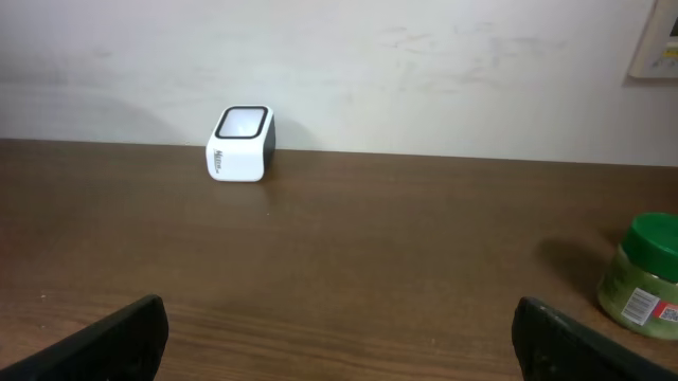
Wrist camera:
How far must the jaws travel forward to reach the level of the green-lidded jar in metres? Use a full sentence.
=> The forward offset of the green-lidded jar from the gripper's fingertips along the gripper's pointing direction is 0.144 meters.
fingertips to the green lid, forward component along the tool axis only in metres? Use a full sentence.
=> Ignoring sideways offset, the green lid is ahead of the fingertips along the approach axis by 0.150 meters.
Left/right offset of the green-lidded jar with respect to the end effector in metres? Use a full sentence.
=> Lining my fingers up with the green-lidded jar takes a sideways move of 0.239 meters right.
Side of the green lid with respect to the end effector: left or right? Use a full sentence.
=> The side of the gripper that the green lid is on is the right.
